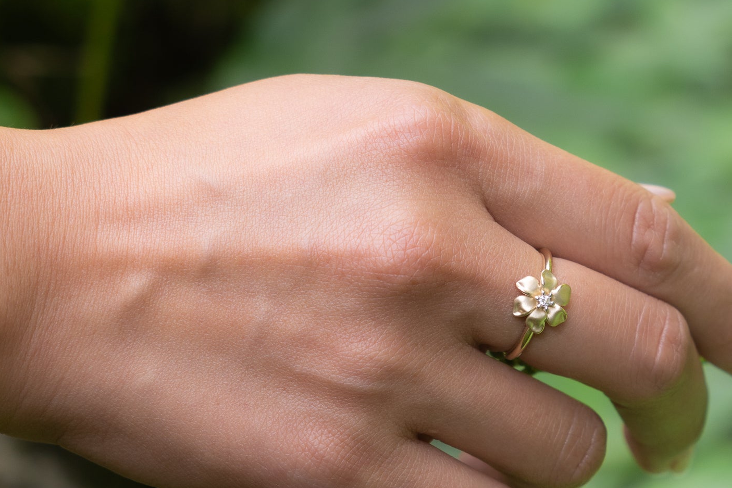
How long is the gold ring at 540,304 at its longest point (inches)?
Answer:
Approximately 0.8 in
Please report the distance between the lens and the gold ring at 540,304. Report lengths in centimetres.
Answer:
Approximately 25.4 cm
